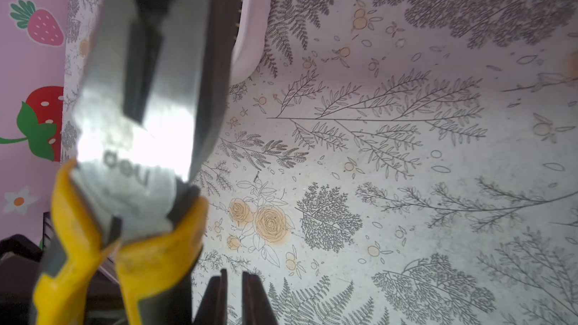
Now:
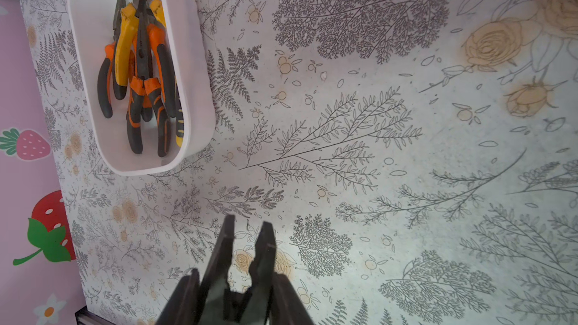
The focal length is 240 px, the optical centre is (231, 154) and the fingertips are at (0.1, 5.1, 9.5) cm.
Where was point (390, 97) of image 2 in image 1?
[466, 87]
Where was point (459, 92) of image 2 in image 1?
[546, 104]
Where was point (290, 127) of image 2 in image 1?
[340, 88]
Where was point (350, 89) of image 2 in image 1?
[424, 67]
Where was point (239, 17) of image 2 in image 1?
out of view
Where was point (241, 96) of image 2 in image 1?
[299, 40]
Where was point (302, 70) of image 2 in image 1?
[378, 31]
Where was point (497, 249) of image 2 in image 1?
[514, 273]
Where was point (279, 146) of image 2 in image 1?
[320, 105]
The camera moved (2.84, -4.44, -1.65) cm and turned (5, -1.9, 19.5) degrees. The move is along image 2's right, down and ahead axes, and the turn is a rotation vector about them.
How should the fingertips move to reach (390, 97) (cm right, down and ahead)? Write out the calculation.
In image 1: (466, 87)
Lens distortion: small
Without the rotation = (466, 87) rotated by (-5, 1.9, -19.5) degrees = (441, 32)
Disparity in y = 32 - 97 = -65 px
Pixels from centre = 32 - 154 = -122 px
Depth = (focal length * move down - pixels from centre * move ahead) / disparity = (240 * (-4.44) - (-122) * (-1.65)) / (-65) = (-1065.6 - 201.3) / (-65) = -1266.9 / (-65) = 19.5 cm
Right of the camera ~ 13.0 cm
Down from the camera ~ -4.3 cm
Offset = (right, down, depth) - fingertips = (13.0, -4.3, 19.5) - (0.1, 5.1, 9.5) = (12.9, -9.4, 10.0) cm
Is that point where the fingertips would close? no
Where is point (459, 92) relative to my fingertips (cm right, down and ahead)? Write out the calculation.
In image 1: (546, 104)
Lens distortion: small
Without the rotation = (546, 104) rotated by (-5, 1.9, -19.5) degrees = (525, 20)
Disparity in y = 20 - 92 = -72 px
Pixels from centre = 20 - 154 = -134 px
Depth = (focal length * move down - pixels from centre * move ahead) / disparity = (240 * (-4.44) - (-134) * (-1.65)) / (-72) = (-1065.6 - 221.1) / (-72) = -1286.7 / (-72) = 17.9 cm
Right of the camera ~ 17.1 cm
Down from the camera ~ -4.3 cm
Offset = (right, down, depth) - fingertips = (17.1, -4.3, 17.9) - (0.1, 5.1, 9.5) = (17.0, -9.4, 8.4) cm
Is that point where the fingertips would close? no
